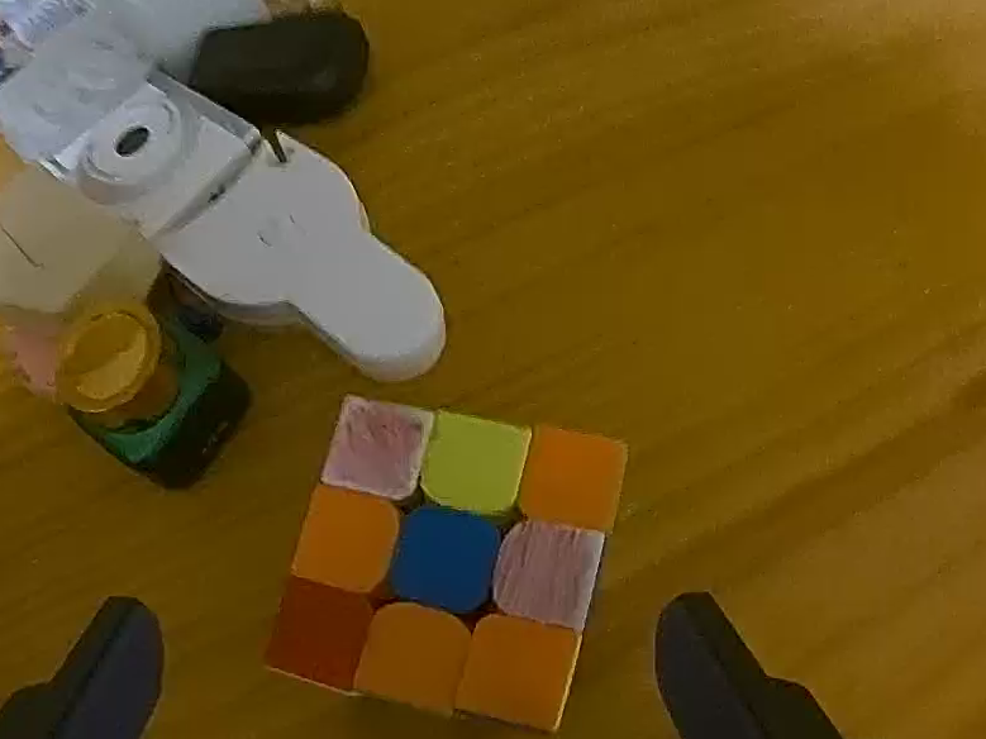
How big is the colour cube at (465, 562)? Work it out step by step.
True size ≈ 5.8 cm
Endpoints: (306, 521), (592, 595)
Apparent size = √((592 − 306)² + (595 − 521)²) = 295 px
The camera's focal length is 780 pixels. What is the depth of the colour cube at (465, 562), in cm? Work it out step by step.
Depth = focal length × true size ÷ apparent size = 780 × 5.8 ÷ 295 = 15.3 cm
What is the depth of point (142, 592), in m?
0.219
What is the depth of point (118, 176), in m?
0.248
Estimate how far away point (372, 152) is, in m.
0.266
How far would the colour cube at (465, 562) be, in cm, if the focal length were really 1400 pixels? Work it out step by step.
Depth = focal length × true size ÷ apparent size = 1400 × 5.8 ÷ 295 = 27.5 cm
